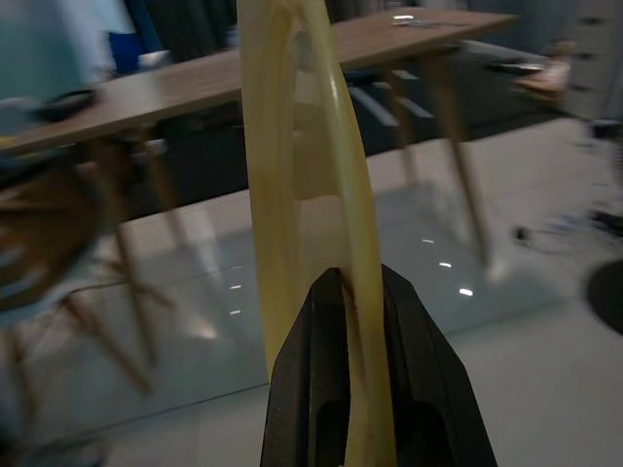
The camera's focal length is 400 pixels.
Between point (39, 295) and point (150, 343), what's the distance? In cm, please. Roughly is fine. 33
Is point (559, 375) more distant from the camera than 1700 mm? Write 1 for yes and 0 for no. 0
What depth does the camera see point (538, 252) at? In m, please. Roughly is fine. 1.11
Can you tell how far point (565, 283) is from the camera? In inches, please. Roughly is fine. 39
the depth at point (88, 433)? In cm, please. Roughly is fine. 95
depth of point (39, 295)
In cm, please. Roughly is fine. 82
